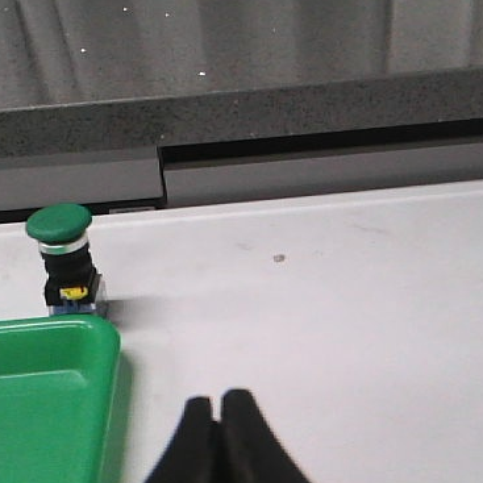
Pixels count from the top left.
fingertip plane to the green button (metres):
0.262
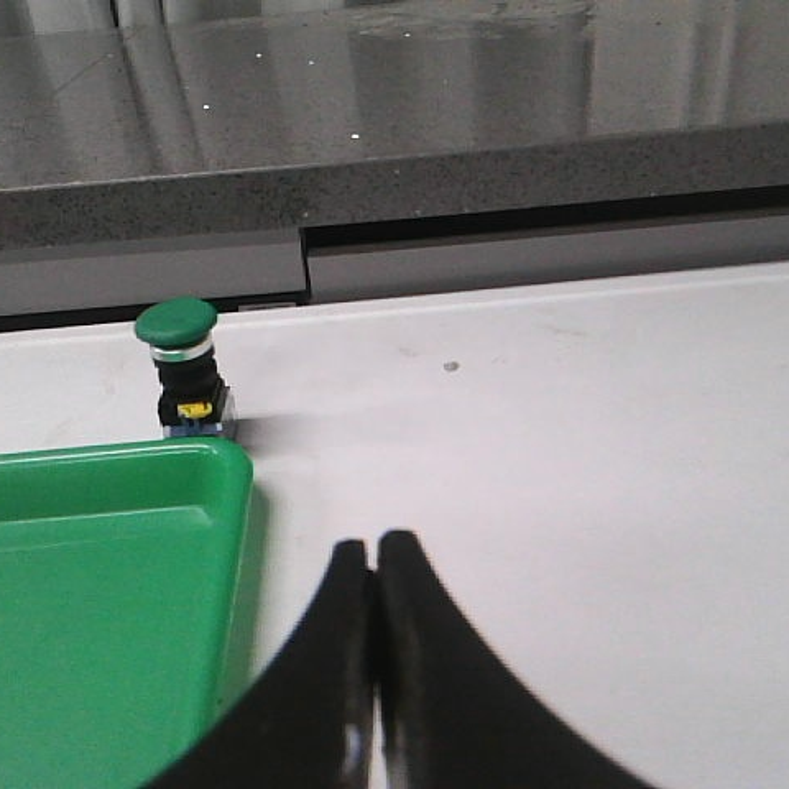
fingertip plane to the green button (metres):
0.260
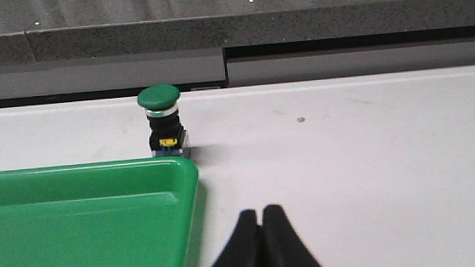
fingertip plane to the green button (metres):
0.261
